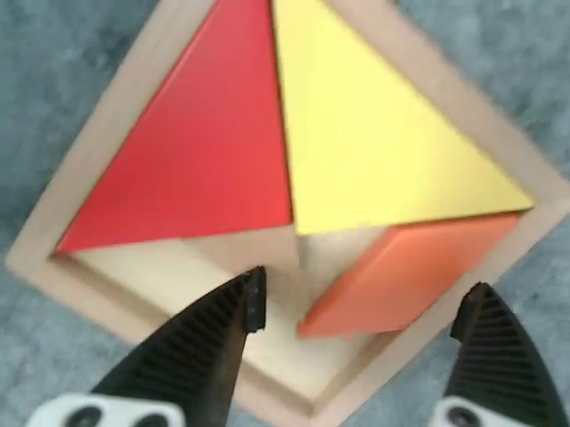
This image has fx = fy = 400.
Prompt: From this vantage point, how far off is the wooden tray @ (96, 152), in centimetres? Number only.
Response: 10.7

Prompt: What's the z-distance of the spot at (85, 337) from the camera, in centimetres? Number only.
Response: 13.6

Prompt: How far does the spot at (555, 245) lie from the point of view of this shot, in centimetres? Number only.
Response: 13.1

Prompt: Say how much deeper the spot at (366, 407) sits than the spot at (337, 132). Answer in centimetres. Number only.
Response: 4.6

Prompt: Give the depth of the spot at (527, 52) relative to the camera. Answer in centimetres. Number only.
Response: 10.9

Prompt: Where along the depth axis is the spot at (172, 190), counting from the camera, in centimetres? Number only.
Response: 11.1

